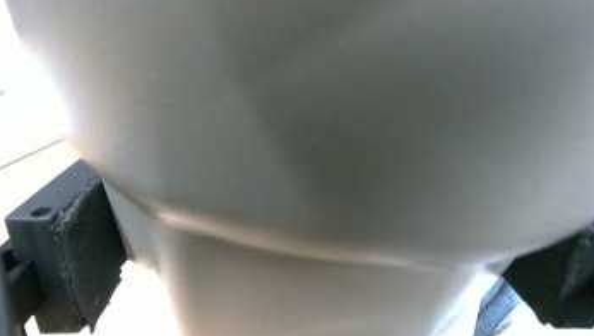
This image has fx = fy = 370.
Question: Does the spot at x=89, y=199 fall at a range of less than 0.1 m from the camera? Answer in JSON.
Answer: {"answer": true}

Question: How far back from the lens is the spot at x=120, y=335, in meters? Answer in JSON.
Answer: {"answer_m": 0.170}

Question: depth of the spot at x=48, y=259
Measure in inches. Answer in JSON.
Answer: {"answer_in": 2.6}

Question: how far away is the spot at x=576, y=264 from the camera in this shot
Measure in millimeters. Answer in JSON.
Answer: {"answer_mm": 69}

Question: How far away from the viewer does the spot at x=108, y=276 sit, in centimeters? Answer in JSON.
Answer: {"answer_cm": 7.8}

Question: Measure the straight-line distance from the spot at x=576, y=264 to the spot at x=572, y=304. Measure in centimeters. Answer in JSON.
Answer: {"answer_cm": 1.0}

